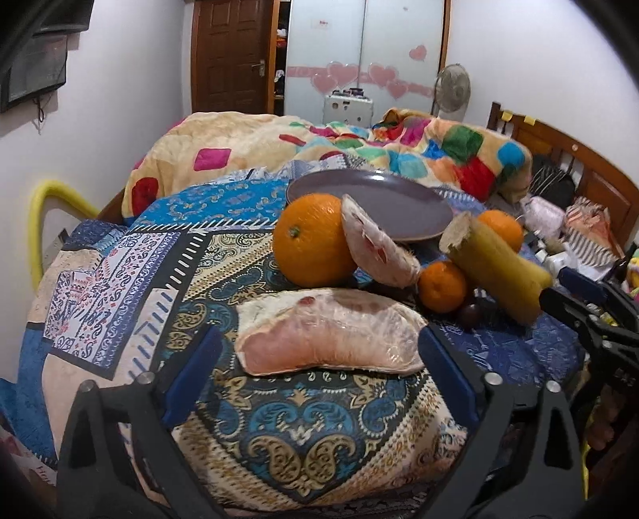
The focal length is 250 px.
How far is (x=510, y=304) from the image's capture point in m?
0.139

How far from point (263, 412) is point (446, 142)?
2.912ft

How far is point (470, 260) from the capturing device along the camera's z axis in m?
0.140

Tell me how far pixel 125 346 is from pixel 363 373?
6.18 inches

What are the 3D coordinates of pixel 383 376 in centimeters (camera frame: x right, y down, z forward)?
(3.5, 6.6, 12.2)

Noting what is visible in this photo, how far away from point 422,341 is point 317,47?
2.219 m

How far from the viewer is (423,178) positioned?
0.575m

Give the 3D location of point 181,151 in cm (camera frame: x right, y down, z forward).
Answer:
(-37.9, -28.9, 54.8)

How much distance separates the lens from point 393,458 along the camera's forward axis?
3.29 inches

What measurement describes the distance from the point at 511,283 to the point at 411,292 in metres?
0.079

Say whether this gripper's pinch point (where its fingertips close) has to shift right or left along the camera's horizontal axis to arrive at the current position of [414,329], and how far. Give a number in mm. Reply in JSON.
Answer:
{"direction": "right", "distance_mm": 55}

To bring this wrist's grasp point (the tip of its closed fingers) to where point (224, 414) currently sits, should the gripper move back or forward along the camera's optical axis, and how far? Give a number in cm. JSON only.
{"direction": "back", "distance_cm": 3.2}

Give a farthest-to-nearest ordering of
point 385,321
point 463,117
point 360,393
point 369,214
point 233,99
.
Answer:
point 233,99, point 463,117, point 369,214, point 385,321, point 360,393

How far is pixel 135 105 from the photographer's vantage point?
3.722 feet

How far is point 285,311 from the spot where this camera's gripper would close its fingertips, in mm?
21

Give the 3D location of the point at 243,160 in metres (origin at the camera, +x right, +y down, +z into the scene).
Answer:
(-0.178, -0.226, 0.520)

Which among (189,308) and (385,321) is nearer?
(385,321)

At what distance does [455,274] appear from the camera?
14.9cm

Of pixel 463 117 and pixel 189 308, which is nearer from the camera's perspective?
pixel 189 308

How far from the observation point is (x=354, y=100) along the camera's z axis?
148.1 centimetres

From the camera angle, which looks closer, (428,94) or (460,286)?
(460,286)

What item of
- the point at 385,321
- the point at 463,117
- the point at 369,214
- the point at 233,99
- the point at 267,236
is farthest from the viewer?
the point at 233,99

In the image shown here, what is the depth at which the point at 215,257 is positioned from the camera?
203mm

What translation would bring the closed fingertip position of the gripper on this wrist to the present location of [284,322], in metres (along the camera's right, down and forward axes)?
(-0.020, 0.001, 0.002)

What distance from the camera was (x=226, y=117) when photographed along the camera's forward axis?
687 mm

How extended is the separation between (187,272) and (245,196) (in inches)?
5.75

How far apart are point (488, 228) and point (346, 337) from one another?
0.118 metres
